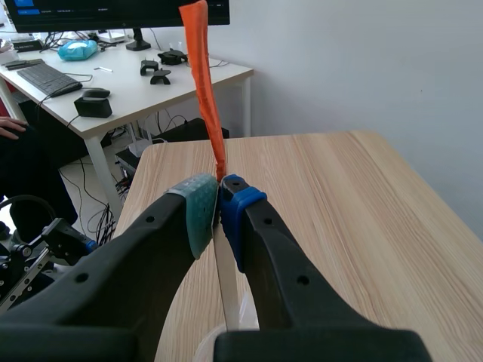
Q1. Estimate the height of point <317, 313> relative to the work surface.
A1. 12.7 inches.

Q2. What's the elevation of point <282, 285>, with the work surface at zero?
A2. 12.7 inches.

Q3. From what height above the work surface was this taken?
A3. 14.9 inches.

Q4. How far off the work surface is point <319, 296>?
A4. 12.7 inches.

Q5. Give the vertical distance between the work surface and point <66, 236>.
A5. 4.6 inches.

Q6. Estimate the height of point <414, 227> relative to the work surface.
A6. 0.0 inches.

